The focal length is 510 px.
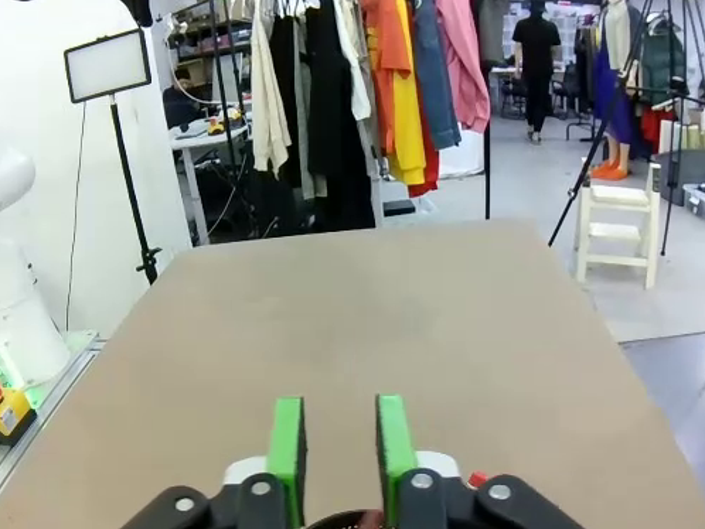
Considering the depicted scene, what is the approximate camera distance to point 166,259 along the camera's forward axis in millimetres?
2085

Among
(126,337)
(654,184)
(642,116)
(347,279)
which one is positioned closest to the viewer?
(126,337)

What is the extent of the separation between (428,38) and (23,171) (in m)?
1.338

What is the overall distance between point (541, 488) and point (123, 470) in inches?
13.77

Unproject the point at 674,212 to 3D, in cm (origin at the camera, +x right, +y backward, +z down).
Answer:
(241.6, -332.3, -40.6)

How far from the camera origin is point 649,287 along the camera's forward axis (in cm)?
241.0

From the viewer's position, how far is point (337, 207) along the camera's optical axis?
1.933 metres

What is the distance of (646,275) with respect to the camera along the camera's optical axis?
8.319 feet

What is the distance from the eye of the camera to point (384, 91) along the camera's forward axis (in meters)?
1.693

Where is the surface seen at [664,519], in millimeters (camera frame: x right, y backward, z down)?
(227, -288, 180)

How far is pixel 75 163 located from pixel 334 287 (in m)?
1.370

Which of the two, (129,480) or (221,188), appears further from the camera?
(221,188)

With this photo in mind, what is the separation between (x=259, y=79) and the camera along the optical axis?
1.816 meters

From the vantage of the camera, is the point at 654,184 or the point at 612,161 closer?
the point at 654,184

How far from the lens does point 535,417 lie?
1.353ft

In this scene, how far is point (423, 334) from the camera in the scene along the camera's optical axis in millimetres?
556

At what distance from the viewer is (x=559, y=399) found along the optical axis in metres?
0.430

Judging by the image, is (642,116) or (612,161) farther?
(612,161)

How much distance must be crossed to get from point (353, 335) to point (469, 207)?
123.23 inches

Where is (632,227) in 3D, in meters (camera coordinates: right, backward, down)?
(1.671, -2.762, -0.235)

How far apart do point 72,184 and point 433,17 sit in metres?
1.373

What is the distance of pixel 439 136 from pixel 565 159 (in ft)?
11.114

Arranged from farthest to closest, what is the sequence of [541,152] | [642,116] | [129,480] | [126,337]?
[541,152], [642,116], [126,337], [129,480]
